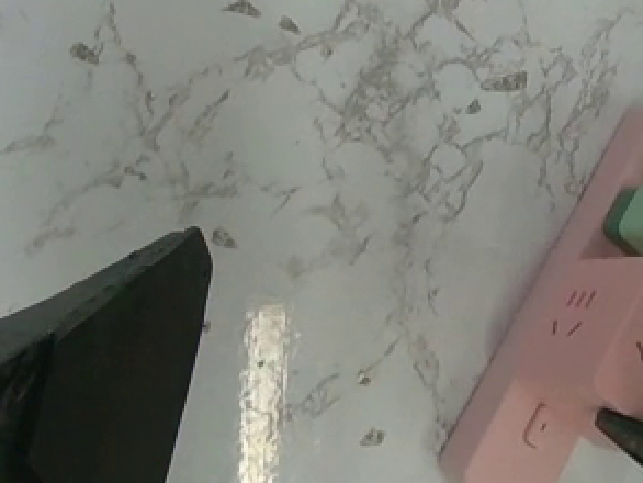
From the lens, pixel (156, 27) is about 33.5 cm away.
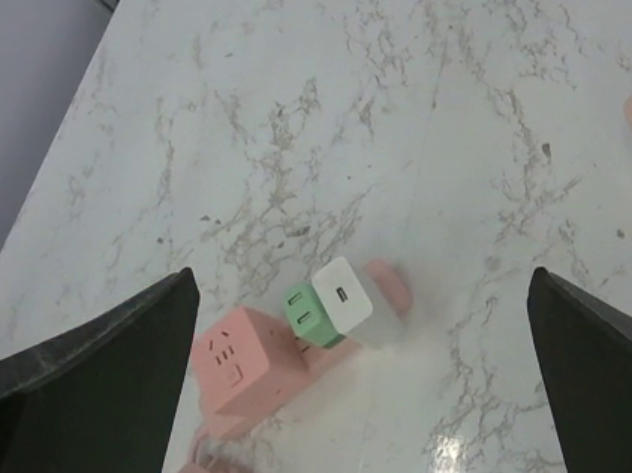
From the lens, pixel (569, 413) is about 11.7 cm away.
